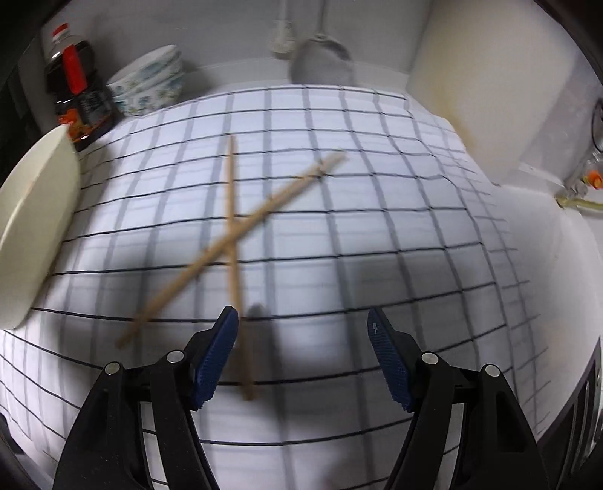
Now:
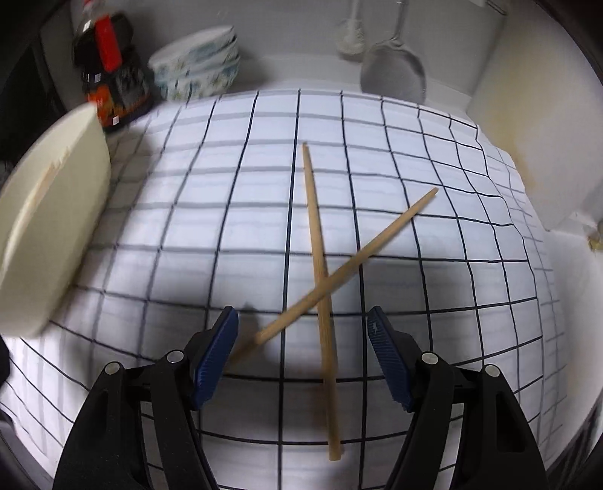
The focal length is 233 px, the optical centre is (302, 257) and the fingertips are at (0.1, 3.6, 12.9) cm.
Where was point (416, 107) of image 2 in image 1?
[340, 89]
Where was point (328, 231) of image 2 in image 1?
[244, 198]
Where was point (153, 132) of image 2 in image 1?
[113, 142]
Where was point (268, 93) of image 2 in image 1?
[206, 98]
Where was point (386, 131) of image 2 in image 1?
[307, 113]
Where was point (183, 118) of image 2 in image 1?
[137, 128]
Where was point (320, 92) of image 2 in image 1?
[251, 90]
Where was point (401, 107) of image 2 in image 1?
[324, 91]
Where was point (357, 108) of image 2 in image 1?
[282, 98]
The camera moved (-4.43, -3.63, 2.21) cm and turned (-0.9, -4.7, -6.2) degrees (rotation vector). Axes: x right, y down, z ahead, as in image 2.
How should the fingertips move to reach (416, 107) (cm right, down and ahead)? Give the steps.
In image 1: (340, 89)
Lens distortion: too large to triangulate
Depth ~ 20.9 cm
Right of the camera ~ 13.5 cm
Down from the camera ~ -17.7 cm
Offset = (right, down, depth) - fingertips = (13.5, -17.7, 20.9) - (0.1, 3.6, 12.9) = (13.4, -21.3, 8.0) cm
Between the fingers? no
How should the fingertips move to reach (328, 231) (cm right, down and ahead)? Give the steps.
In image 1: (244, 198)
Lens distortion: small
With the camera's turn undone = (244, 198) rotated by (0.9, 4.7, 6.2) degrees = (270, 190)
Shift in x = 270 - 328 = -58 px
Pixels from centre = 270 - 302 = -32 px
Depth = (focal length * move right - pixels from centre * move ahead) / shift = (233 * (-4.43) - (-32) * 2.21) / (-58) = (-1032.19 - (-70.72)) / (-58) = -961.47 / (-58) = 16.6 cm
Right of the camera = (x - centre x) * depth / focal length = (328 - 302) * 16.6 / 233 = 1.9 cm
Down from the camera = (y - centre y) * depth / focal length = (231 - 257) * 16.6 / 233 = -1.9 cm
Offset = (right, down, depth) - fingertips = (1.9, -1.9, 16.6) - (0.1, 3.6, 12.9) = (1.8, -5.5, 3.7) cm
Between the fingers? no
